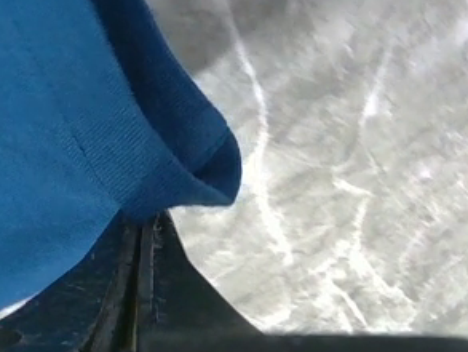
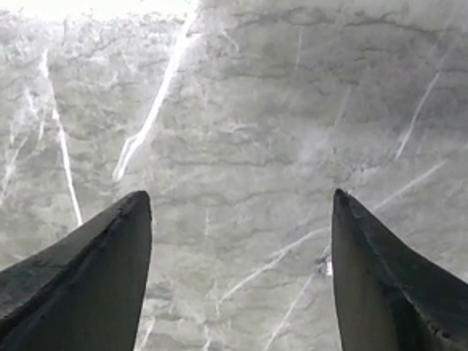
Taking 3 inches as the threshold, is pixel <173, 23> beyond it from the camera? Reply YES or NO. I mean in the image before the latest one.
YES.
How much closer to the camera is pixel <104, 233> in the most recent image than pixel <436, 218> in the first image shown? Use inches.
3.5 inches.
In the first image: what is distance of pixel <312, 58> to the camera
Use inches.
Roughly 6.8 inches.
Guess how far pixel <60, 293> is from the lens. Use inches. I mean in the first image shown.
Roughly 3.6 inches.
